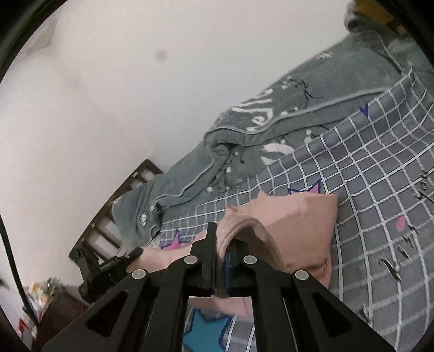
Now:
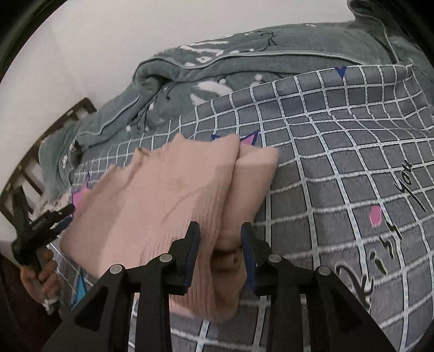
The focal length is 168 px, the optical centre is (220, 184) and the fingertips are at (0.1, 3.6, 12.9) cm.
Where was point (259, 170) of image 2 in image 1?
[326, 210]
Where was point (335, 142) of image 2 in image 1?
[372, 177]
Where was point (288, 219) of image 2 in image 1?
[349, 240]
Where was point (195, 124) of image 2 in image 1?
[271, 181]
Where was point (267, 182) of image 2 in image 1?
[333, 218]
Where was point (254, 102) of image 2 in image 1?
[312, 156]
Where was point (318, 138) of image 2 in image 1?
[360, 177]
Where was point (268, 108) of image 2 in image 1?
[322, 157]
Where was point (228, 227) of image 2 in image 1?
[313, 250]
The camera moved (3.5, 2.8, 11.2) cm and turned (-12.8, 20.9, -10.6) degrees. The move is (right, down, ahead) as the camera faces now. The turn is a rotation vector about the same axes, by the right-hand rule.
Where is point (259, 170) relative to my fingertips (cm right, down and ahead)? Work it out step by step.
Match in image 1: (326, 210)
Lens distortion: too large to triangulate
Depth ≈ 18.3 cm
Right of the camera = (x - centre x) · depth / focal length = (259 - 220) · 18.3 / 168 = 4.2 cm
Down from the camera = (y - centre y) · depth / focal length = (170 - 184) · 18.3 / 168 = -1.5 cm
From the fingertips = (right, down, depth) - fingertips = (4.2, -1.5, 18.3) - (0.1, 3.6, 12.9) = (4.1, -5.1, 5.4) cm
If I closed now, would that point be between the fingertips? no
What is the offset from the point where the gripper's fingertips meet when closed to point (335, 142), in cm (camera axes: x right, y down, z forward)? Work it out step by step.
Match in image 1: (372, 177)
Lens distortion: too large to triangulate
Depth ≈ 17.7 cm
Right of the camera ≈ 15.1 cm
Down from the camera ≈ -5.5 cm
From the fingertips = (right, down, depth) - fingertips = (15.1, -5.5, 17.7) - (0.1, 3.6, 12.9) = (15.0, -9.1, 4.8) cm
If I closed now, would that point be between the fingertips? no
